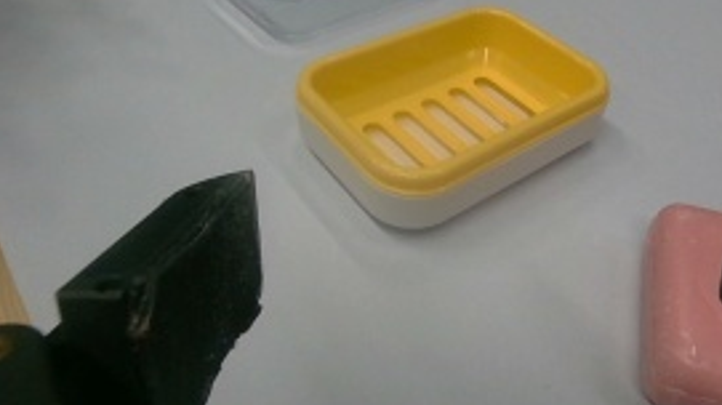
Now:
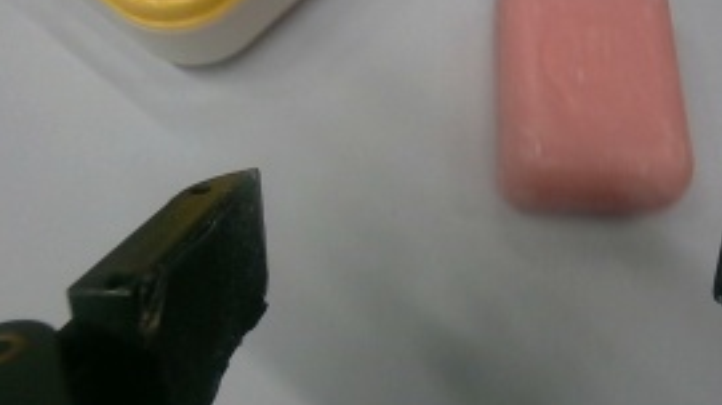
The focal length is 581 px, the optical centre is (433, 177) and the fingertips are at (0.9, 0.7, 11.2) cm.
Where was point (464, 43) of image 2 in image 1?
[616, 260]
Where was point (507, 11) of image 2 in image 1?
[664, 238]
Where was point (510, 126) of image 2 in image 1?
[666, 327]
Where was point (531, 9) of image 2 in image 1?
[687, 238]
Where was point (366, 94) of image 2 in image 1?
[530, 282]
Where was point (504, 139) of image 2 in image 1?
[657, 339]
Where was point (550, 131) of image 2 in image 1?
[703, 339]
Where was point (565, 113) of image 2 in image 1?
[717, 327]
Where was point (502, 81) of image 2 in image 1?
[657, 291]
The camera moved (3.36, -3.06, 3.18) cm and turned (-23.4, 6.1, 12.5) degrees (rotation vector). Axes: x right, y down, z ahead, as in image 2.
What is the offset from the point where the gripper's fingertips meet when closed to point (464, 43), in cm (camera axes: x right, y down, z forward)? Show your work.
Same point in image 1: (616, 260)
Lens distortion: small
Corrected for the turn = (616, 260) rotated by (23.4, -6.1, -12.5) degrees = (543, -15)
Parallax in x = 543 - 464 = 79 px
Pixels from centre = 543 - 433 = 110 px
Depth = (focal length * move right - pixels from centre * move ahead) / parallax = (581 * 3.36 - 110 * 3.18) / 79 = (1952.16 - 349.8) / 79 = 1602.36 / 79 = 20.3 cm
Right of the camera = (x - centre x) * depth / focal length = (464 - 433) * 20.3 / 581 = 1.1 cm
Down from the camera = (y - centre y) * depth / focal length = (43 - 177) * 20.3 / 581 = -4.7 cm
Offset = (right, down, depth) - fingertips = (1.1, -4.7, 20.3) - (0.9, 0.7, 11.2) = (0.2, -5.4, 9.1) cm
Between the fingers? no
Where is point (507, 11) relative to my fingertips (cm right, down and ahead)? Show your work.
Same point in image 1: (664, 238)
Lens distortion: small
Corrected for the turn = (664, 238) rotated by (23.4, -6.1, -12.5) degrees = (587, -49)
Parallax in x = 587 - 507 = 80 px
Pixels from centre = 587 - 433 = 154 px
Depth = (focal length * move right - pixels from centre * move ahead) / parallax = (581 * 3.36 - 154 * 3.18) / 80 = (1952.16 - 489.72) / 80 = 1462.44 / 80 = 18.3 cm
Right of the camera = (x - centre x) * depth / focal length = (507 - 433) * 18.3 / 581 = 2.3 cm
Down from the camera = (y - centre y) * depth / focal length = (11 - 177) * 18.3 / 581 = -5.2 cm
Offset = (right, down, depth) - fingertips = (2.3, -5.2, 18.3) - (0.9, 0.7, 11.2) = (1.4, -5.9, 7.1) cm
Between the fingers? no
